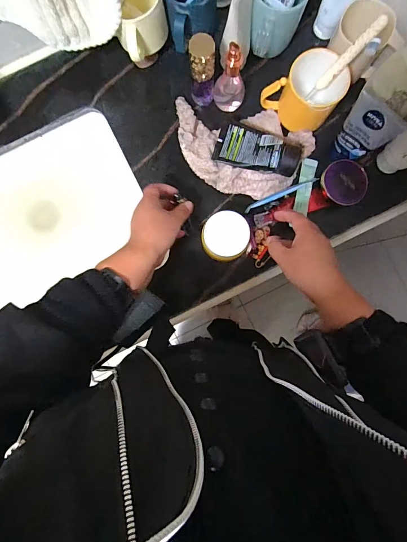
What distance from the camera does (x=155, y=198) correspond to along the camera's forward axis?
45.7 cm

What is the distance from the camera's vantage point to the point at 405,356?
0.364 metres

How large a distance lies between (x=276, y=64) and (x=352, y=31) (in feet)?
0.395

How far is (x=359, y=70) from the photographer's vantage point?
50.8cm

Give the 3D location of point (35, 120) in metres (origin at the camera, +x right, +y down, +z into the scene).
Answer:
(-0.287, -0.257, 0.554)

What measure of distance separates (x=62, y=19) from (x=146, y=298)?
0.383 m

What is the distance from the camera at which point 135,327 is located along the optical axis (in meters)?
0.365

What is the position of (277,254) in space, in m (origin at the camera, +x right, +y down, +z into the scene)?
(0.096, -0.021, 0.424)

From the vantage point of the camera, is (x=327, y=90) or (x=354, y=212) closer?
(x=327, y=90)

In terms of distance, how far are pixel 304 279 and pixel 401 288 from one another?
51.5cm

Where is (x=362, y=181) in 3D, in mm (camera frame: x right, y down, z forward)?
(251, -141, 513)

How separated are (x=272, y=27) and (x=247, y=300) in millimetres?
932

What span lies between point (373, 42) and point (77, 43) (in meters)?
0.397

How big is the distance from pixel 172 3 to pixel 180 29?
3.4 cm

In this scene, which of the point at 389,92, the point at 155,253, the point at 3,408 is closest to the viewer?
the point at 3,408

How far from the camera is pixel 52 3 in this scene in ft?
1.314

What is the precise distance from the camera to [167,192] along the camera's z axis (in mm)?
490

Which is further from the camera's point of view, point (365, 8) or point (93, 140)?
point (93, 140)

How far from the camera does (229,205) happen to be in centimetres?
54.4

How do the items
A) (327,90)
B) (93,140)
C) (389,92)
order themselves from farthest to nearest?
(93,140) → (327,90) → (389,92)

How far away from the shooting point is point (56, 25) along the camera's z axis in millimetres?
425

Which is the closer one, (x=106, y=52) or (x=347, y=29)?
(x=347, y=29)

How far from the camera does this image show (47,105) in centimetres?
55.0
